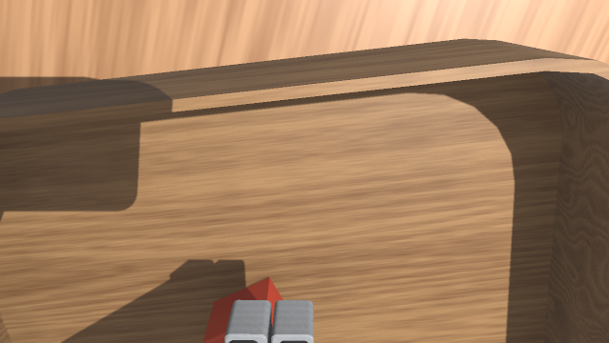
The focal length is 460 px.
Distance from camera to the spot at pixel (194, 291): does it exceed 40 cm? Reply YES or NO.
Answer:
NO
Distance from camera to the bin at (314, 197): does it exceed 9 cm? Reply YES or NO.
Answer:
YES
Distance from camera to the spot at pixel (222, 212): does it exceed 30 cm? Reply YES or NO.
Answer:
NO
